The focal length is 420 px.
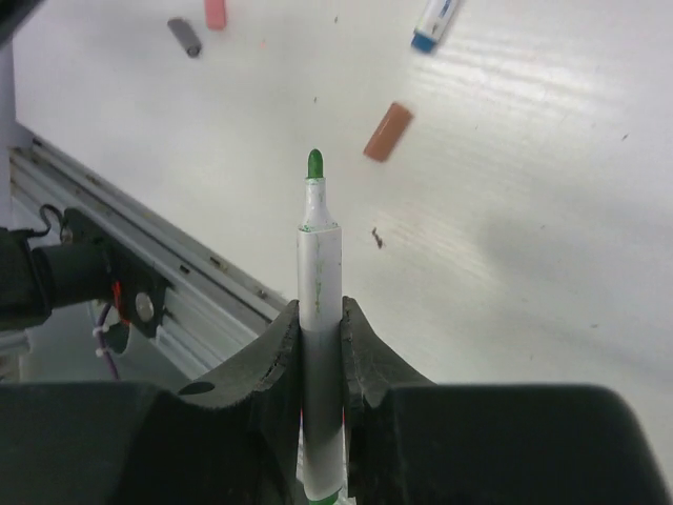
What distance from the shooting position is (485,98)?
7.54 inches

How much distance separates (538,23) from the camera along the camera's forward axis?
17.4cm

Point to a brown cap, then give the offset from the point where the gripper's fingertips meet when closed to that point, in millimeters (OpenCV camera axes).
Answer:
(387, 132), offset (31, -84, 69)

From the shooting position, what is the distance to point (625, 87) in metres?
0.160

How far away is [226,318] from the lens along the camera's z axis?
0.337 meters

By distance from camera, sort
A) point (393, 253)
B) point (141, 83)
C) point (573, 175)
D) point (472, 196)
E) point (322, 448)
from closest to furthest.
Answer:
point (322, 448), point (573, 175), point (472, 196), point (393, 253), point (141, 83)

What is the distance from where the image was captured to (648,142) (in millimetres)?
158

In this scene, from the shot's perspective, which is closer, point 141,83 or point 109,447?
point 109,447

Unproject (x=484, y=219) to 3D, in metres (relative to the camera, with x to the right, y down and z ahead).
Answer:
(0.071, -0.017, 0.201)

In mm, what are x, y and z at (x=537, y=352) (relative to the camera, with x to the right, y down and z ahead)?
(95, 46, 196)

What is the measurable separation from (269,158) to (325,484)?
0.212m

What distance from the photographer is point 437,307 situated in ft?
0.733

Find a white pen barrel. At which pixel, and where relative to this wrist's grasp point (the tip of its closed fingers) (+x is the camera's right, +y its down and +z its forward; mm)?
[318, 264], offset (0, -17, -38)

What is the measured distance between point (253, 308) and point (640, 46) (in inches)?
10.59

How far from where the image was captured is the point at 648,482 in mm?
29

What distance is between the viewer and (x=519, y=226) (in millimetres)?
192

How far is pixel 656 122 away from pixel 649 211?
1.33 inches

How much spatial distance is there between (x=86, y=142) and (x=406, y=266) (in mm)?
389
